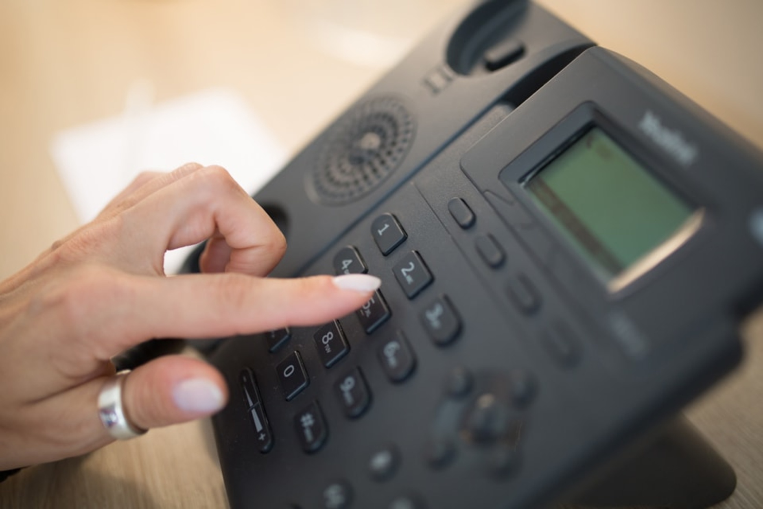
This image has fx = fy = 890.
<question>Measure longest side of the silver ring.</question>
<answer>About 0.8 inches</answer>
<question>Looking at the blurred white paper, how wide is it?</question>
<answer>About 4.8 inches</answer>
<question>Who's closer to the camera, the phone lcd screen or the blurred white paper?</question>
<answer>The phone lcd screen</answer>
